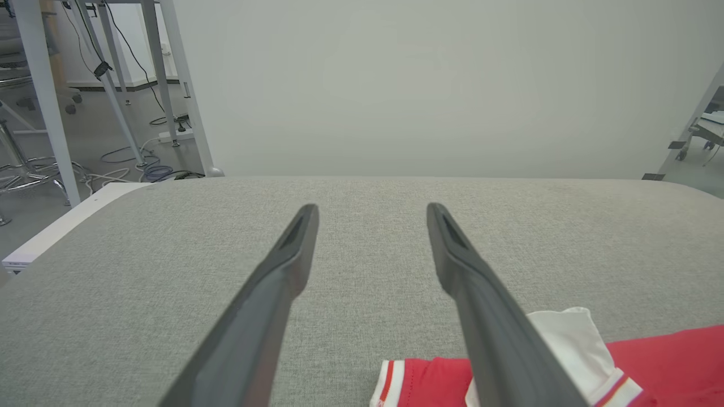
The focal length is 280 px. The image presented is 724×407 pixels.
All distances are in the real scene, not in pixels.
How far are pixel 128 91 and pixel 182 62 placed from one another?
265.6 cm

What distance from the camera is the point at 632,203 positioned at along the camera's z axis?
0.414 meters

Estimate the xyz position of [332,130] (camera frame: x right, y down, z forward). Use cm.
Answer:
(-6.9, -15.7, 66.7)

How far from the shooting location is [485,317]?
65mm

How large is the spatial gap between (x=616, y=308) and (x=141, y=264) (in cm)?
46.6

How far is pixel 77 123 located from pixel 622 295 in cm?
287.8

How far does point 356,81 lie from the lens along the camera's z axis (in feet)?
1.982

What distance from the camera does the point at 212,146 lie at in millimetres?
699

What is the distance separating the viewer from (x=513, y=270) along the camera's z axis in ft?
0.917

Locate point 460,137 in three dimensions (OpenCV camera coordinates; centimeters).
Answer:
(24.0, -14.1, 66.7)

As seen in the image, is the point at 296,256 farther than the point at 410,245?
No

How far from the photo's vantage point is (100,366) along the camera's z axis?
0.193 m

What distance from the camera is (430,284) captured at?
0.859ft

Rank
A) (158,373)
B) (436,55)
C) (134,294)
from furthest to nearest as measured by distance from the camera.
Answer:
(436,55) > (134,294) > (158,373)

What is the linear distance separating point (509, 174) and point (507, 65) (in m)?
0.274

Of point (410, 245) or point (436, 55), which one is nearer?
point (410, 245)

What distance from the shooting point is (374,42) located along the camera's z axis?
0.562 meters

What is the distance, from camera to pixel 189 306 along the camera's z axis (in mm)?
239

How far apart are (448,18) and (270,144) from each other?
48.5 centimetres

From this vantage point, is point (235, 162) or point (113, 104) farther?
point (113, 104)

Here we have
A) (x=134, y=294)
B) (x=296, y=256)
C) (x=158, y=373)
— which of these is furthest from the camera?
(x=134, y=294)

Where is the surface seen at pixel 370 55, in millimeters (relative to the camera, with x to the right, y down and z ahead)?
(18, -296, 576)

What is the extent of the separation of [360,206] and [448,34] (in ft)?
1.388
